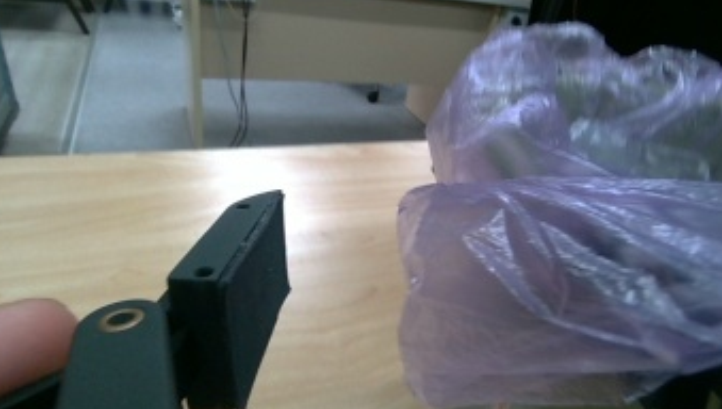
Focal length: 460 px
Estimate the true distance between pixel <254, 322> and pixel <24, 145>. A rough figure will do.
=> 1.9 m
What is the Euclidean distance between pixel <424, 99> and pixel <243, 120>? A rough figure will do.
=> 0.9 m
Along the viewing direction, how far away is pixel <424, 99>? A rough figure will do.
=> 2.4 m
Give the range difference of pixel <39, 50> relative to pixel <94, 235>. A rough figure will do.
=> 2.0 m
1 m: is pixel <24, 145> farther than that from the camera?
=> Yes
